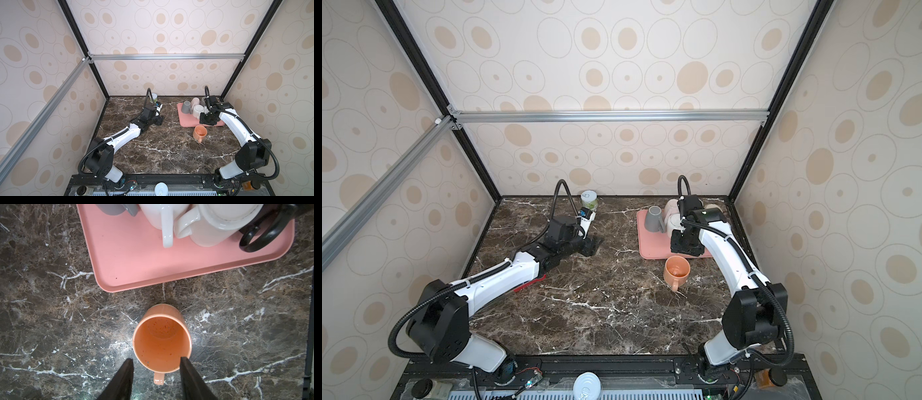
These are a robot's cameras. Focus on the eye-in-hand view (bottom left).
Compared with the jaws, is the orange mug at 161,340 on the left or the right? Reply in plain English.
With the gripper as reference, the orange mug at 161,340 sits to the right.
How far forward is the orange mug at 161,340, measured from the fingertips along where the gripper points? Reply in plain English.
Counting only the direction the gripper points, the orange mug at 161,340 is ahead of the jaw tips by 121 millimeters.
